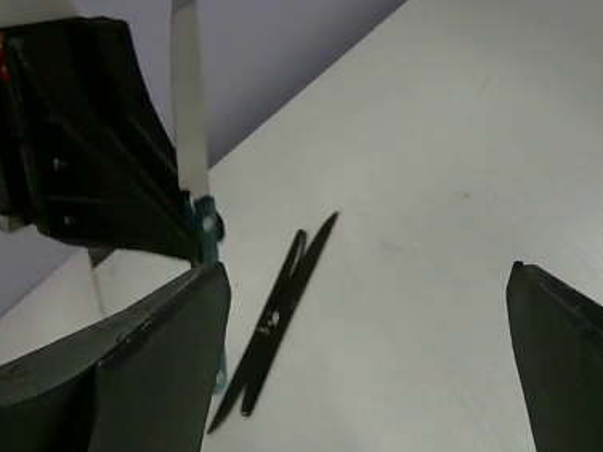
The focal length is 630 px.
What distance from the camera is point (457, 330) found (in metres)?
0.523

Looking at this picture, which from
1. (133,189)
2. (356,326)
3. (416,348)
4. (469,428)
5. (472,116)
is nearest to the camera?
(133,189)

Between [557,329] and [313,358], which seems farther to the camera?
[313,358]

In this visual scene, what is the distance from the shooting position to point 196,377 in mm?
127

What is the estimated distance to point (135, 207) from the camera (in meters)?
0.309

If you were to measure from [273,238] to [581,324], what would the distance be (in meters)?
0.601

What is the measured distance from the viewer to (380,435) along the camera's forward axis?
520mm

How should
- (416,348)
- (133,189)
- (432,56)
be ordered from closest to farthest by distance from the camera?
1. (133,189)
2. (416,348)
3. (432,56)

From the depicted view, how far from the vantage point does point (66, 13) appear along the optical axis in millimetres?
326

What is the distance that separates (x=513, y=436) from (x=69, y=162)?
358mm

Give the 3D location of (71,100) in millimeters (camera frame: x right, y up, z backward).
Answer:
(-105, 58, -298)

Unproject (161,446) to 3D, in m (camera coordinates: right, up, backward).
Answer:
(-0.023, -0.036, -0.108)

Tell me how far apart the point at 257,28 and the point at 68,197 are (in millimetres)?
497

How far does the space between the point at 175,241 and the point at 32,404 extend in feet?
0.786

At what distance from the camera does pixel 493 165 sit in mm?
578

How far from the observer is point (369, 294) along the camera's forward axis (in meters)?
0.590

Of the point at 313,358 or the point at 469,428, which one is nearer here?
the point at 469,428

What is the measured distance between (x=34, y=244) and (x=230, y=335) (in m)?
0.332

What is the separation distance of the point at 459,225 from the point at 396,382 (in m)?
0.151

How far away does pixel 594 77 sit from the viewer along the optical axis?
561 millimetres

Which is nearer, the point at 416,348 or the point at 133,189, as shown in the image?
the point at 133,189

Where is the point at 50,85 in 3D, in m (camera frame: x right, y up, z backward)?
(-0.113, 0.064, -0.293)

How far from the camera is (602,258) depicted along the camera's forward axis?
0.482 m
